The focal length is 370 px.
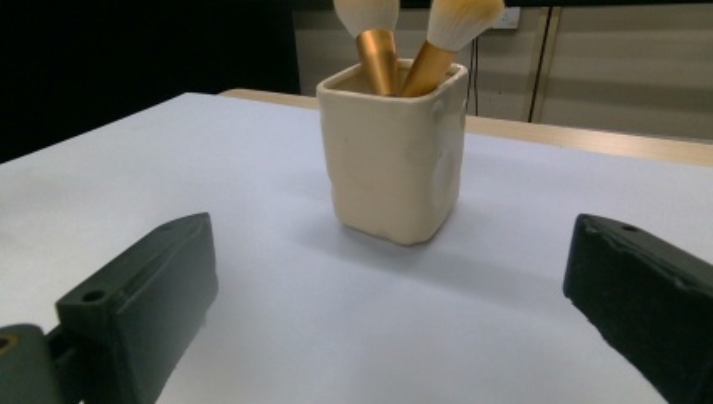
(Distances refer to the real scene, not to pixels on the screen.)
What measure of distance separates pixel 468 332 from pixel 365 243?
9.7 cm

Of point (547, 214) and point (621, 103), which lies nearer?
point (547, 214)

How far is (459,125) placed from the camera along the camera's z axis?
0.24 m

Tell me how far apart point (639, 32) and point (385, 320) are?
139.0 cm

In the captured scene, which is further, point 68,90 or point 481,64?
point 481,64

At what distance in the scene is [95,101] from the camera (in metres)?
1.09

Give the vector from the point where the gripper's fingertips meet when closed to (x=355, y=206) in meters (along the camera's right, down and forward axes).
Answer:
(-0.009, -0.003, 0.147)

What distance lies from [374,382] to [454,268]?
3.68 inches

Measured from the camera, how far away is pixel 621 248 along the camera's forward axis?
72 millimetres

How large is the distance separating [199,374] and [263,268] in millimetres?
80

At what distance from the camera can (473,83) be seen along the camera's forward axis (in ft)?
4.71

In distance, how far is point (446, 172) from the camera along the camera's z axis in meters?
0.24

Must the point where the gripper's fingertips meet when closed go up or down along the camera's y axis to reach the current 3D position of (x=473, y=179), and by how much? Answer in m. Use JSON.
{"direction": "up", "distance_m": 0.026}

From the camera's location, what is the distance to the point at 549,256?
241mm

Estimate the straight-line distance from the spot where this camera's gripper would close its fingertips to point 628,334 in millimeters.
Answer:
64

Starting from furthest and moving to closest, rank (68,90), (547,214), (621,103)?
(621,103), (68,90), (547,214)

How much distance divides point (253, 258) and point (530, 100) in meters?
1.40

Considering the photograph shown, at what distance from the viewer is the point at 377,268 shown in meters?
0.25

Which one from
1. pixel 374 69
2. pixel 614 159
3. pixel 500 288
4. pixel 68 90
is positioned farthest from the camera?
pixel 68 90

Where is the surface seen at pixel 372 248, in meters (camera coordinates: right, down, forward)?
(0.012, 0.034, 0.264)

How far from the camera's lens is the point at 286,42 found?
1340 millimetres

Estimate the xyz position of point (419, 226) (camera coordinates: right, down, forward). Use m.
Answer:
(0.043, 0.017, 0.245)

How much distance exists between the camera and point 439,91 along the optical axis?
0.20m

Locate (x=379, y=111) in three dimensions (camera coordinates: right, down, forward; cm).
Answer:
(1.3, -5.0, 20.6)

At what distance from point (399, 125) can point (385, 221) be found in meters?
0.07

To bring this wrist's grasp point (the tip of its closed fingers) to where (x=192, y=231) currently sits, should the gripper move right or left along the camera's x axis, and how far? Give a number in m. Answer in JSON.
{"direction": "left", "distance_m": 0.044}

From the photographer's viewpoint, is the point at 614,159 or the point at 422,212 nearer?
the point at 422,212
